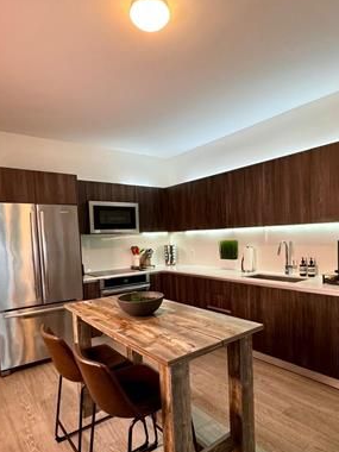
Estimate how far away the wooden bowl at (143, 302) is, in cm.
192.7
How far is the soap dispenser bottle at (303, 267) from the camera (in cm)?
335.5
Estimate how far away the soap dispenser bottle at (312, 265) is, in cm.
328.9
